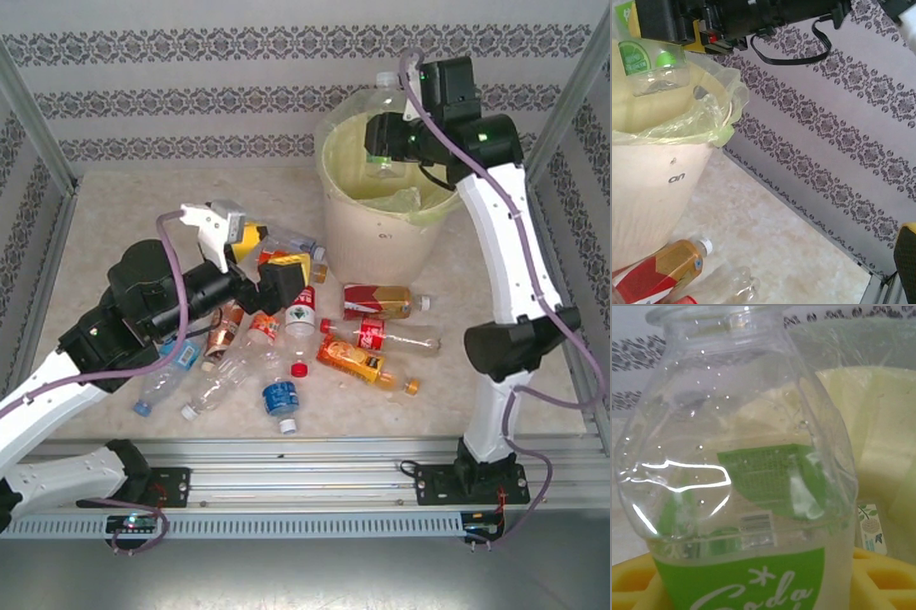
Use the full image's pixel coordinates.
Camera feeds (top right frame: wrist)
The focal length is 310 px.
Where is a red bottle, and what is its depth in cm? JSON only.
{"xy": [654, 273], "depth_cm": 44.0}
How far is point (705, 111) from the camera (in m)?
0.37
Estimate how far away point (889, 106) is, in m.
0.65
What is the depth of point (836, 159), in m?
0.75
